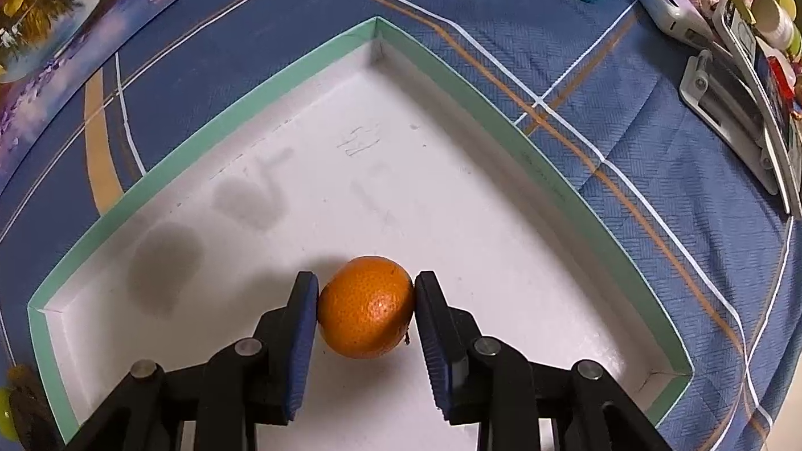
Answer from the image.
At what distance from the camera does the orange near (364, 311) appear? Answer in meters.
About 0.104m.
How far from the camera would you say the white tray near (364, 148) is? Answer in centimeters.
Around 17.2cm.
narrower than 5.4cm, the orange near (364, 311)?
yes
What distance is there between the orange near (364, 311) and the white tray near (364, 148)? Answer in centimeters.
Best guess: 8.9cm.
